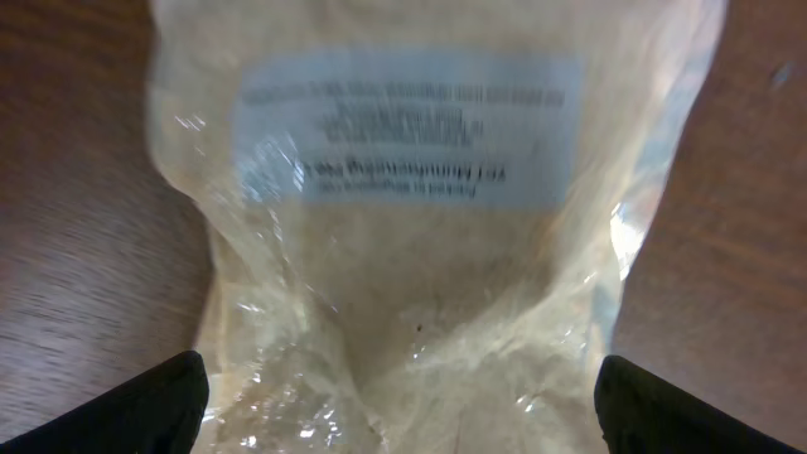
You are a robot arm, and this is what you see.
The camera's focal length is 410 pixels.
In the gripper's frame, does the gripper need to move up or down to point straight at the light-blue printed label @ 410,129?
Up

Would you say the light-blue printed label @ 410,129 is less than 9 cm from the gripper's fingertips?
Yes

